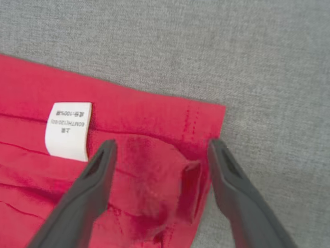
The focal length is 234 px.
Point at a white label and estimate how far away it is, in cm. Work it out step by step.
Position in the image: (68, 130)
Edges: (65, 157), (69, 102)
Apparent size = √((69 - 65)² + (157 - 102)²) = 55 px
True size ≈ 3.0 cm
Depth = focal length · true size / apparent size = 234 · 3.0 / 55 = 12.8 cm
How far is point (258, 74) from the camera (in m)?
0.11
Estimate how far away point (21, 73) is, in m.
0.14
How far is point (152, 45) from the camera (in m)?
0.12
